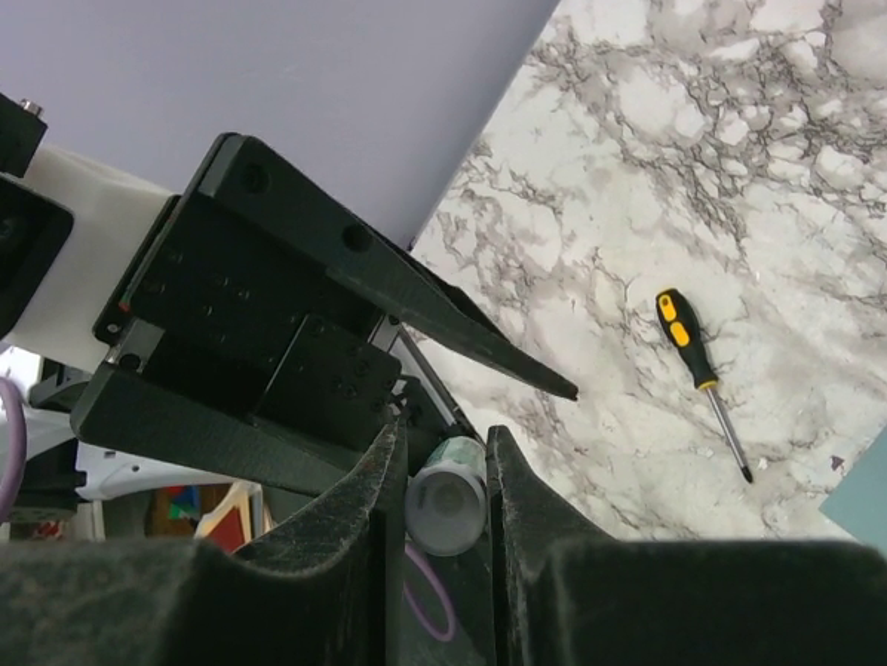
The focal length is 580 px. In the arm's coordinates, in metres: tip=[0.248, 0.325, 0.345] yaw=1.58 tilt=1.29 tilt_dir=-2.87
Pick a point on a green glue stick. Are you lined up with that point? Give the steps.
Green glue stick: pixel (445, 503)
Spot straight below the gripper: (820, 500)
Gap right in the image: about 0.007 m, after correcting for the viewing angle (in raw pixels, the point is left of the landing spot)
Gap up in the image: about -0.018 m
Image right, in the arm's axes = (cos(yaw), sin(yaw)) = (cos(1.58), sin(1.58)) = (-0.009, 1.000)
Image up, in the arm's axes = (-sin(yaw), cos(yaw)) = (-1.000, -0.009)
Move = gap right * image right + gap up * image up = 0.007 * (-0.009, 1.000) + (-0.018) * (-1.000, -0.009) = (0.018, 0.007) m
New position = tip + move = (0.248, 0.325) + (0.018, 0.007) = (0.266, 0.332) m
Distance to move = sqrt(0.018^2 + 0.007^2) = 0.019 m
Lined up (within 0.02 m)? 0.019 < 0.02, so yes
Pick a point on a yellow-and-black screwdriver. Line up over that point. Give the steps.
Yellow-and-black screwdriver: pixel (697, 358)
Spot straight below the gripper: (820, 500)
Gap right in the image: about -0.060 m
Gap up in the image: about 0.109 m
Image right, in the arm's axes = (cos(yaw), sin(yaw)) = (cos(1.58), sin(1.58)) = (-0.009, 1.000)
Image up, in the arm's axes = (-sin(yaw), cos(yaw)) = (-1.000, -0.009)
Move = gap right * image right + gap up * image up = -0.060 * (-0.009, 1.000) + 0.109 * (-1.000, -0.009) = (-0.108, -0.061) m
New position = tip + move = (0.248, 0.325) + (-0.108, -0.061) = (0.140, 0.264) m
Distance to move = sqrt((-0.108)^2 + (-0.061)^2) = 0.124 m
Lined up already (within 0.02 m)? 0.124 >= 0.02, so no
